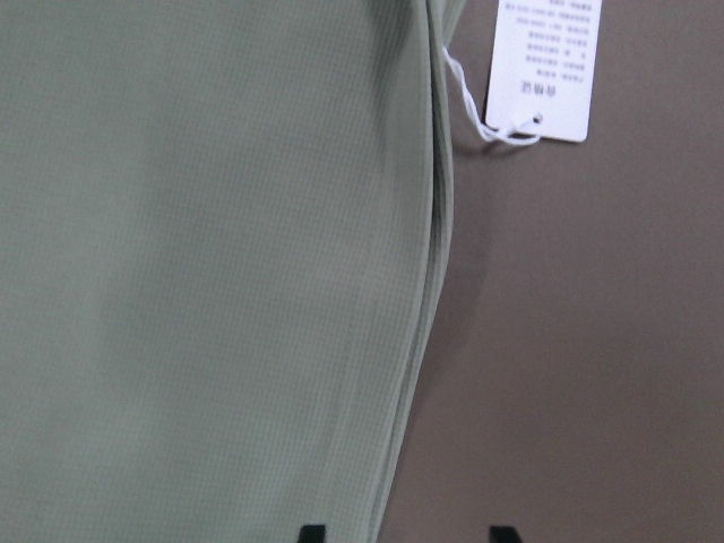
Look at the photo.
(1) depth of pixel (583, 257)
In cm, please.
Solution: The depth is 20.2 cm.
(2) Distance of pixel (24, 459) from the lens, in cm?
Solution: It's 18.6 cm away.
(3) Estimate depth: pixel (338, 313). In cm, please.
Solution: It's 19.0 cm away.
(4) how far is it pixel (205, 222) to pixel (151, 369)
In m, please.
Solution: Roughly 0.056 m in a straight line.
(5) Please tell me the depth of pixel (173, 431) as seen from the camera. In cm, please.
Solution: Somewhere near 18.8 cm.
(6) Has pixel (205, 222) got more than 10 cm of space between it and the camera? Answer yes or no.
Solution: Yes.
